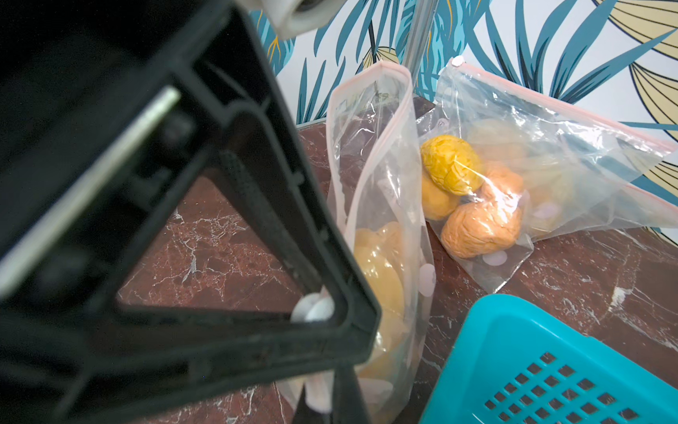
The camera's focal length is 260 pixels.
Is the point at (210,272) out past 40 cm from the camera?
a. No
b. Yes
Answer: a.
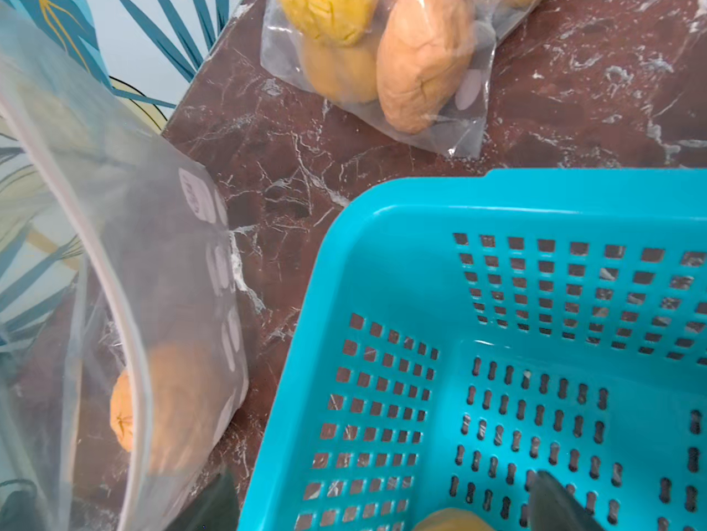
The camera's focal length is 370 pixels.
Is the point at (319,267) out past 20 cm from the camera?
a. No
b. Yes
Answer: a.
